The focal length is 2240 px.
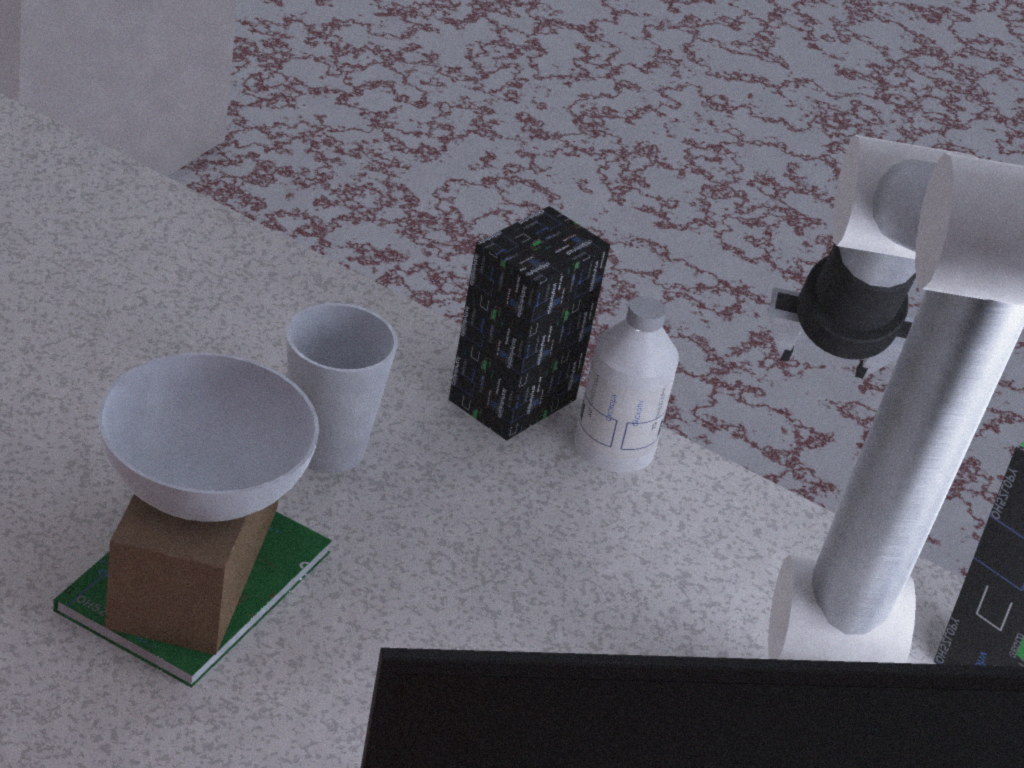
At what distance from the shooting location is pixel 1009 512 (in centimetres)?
162.1

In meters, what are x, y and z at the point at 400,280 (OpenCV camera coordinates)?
(-0.173, -0.160, 3.473)

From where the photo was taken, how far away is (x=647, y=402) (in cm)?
180.5

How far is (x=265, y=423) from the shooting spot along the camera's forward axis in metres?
1.637

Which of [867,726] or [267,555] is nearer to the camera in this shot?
[867,726]

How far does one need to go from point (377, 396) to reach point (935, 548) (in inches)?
62.77

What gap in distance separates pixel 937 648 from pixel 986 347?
19.29 inches

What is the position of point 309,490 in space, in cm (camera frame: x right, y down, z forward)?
(-16.0, 8.4, 177.2)

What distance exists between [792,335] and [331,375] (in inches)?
14.19

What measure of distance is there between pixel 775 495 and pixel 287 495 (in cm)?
40.5

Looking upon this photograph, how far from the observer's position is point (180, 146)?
3.584m

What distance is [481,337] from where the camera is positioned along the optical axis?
182.8cm

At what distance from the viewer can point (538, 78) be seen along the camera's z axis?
13.184ft

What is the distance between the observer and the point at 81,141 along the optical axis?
6.908 ft

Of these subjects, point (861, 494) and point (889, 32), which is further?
point (889, 32)

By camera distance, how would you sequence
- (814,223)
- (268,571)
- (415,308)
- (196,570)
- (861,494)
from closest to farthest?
(861,494) → (196,570) → (268,571) → (415,308) → (814,223)

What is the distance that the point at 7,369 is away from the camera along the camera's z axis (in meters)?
1.830
